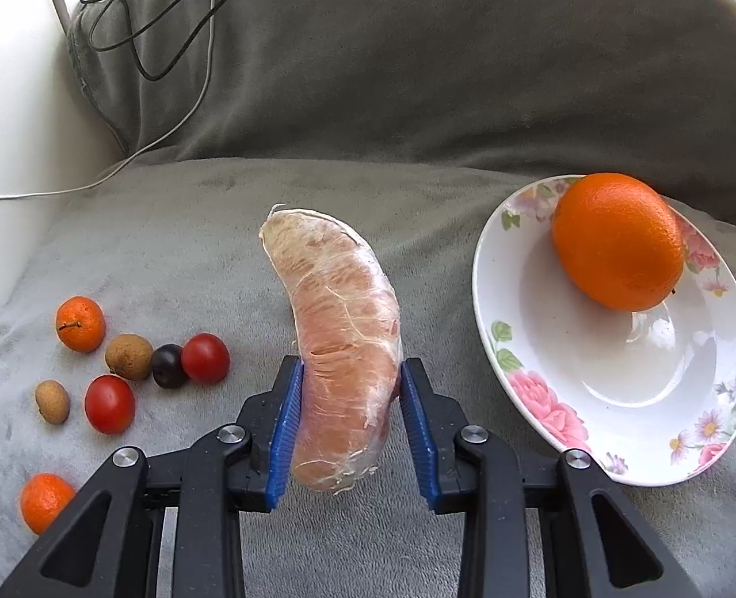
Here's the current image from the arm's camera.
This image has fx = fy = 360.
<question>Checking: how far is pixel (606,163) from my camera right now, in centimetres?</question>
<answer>Maybe 22.2 centimetres.</answer>
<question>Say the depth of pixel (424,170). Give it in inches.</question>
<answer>Close to 9.4 inches.</answer>
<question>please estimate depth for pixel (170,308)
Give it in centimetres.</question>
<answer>That's 19.6 centimetres.</answer>
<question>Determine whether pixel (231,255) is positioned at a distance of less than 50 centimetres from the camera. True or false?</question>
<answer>True</answer>
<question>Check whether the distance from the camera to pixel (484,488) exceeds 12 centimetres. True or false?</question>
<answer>False</answer>
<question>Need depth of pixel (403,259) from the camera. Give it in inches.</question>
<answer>Estimated at 7.7 inches.</answer>
